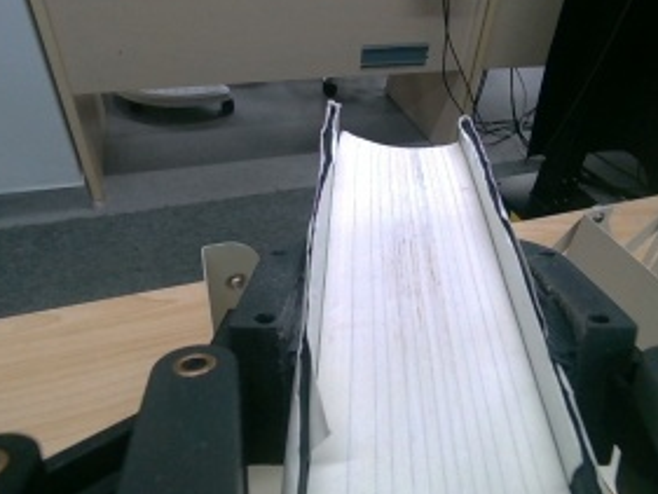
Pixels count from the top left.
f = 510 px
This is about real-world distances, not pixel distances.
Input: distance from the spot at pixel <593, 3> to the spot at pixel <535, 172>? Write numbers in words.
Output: Sixty-nine centimetres.
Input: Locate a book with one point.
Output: <420, 321>
